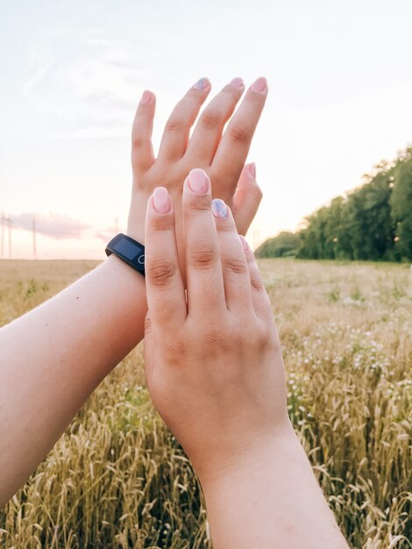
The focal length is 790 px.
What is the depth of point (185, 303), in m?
0.415
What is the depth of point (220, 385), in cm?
40.2
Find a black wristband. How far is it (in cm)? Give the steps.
Location: (128, 251)
Opposite edges: (111, 238), (144, 264)
Size in pixels = sqrt((144 - 111)^2 + (264 - 238)^2) = 42 px
Real size ≈ 3.2 cm
Distance = focal length * real size / size in pixels = 790 * 3.2 / 42 = 60.2 cm
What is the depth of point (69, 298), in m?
0.564
